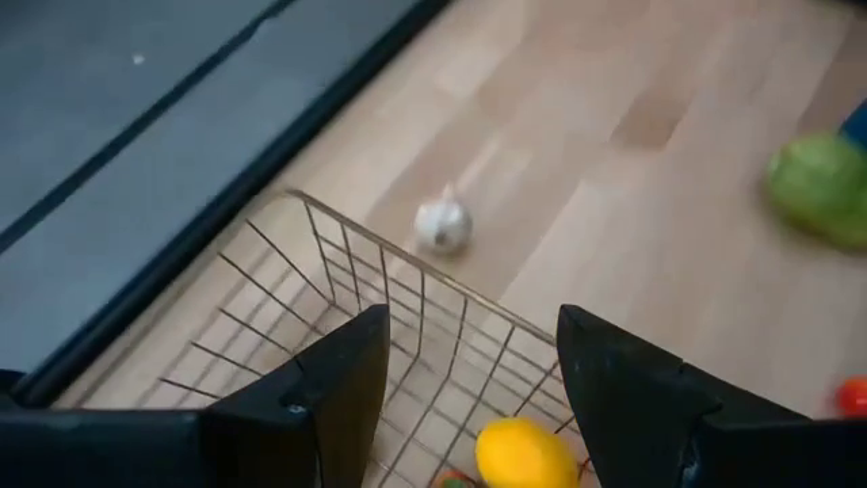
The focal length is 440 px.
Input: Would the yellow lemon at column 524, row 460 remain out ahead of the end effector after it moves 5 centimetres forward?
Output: yes
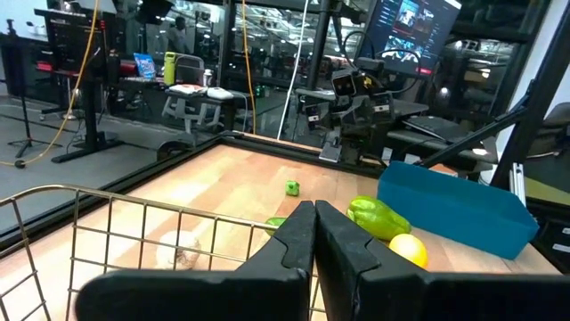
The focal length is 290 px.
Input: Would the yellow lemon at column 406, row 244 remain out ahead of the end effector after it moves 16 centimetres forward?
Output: yes
